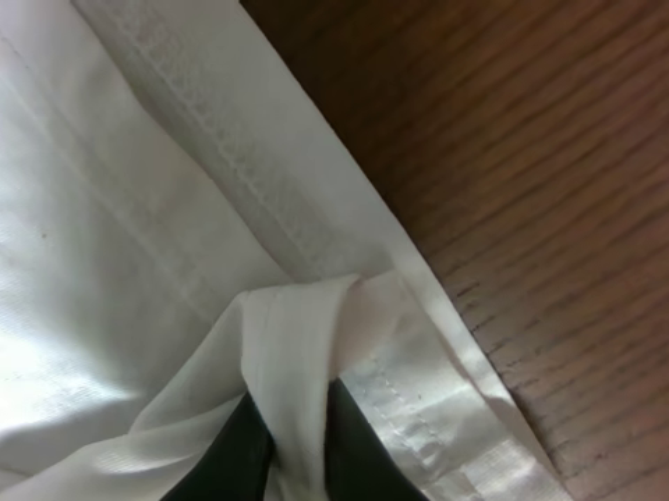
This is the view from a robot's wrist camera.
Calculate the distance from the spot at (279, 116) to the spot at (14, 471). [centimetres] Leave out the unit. 10.3
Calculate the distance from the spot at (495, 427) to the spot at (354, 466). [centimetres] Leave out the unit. 5.4
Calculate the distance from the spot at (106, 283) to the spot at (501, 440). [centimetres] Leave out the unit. 9.1
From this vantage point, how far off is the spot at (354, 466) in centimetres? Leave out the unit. 6.1
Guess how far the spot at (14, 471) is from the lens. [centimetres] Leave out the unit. 10.1
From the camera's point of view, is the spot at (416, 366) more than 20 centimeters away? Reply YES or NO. NO
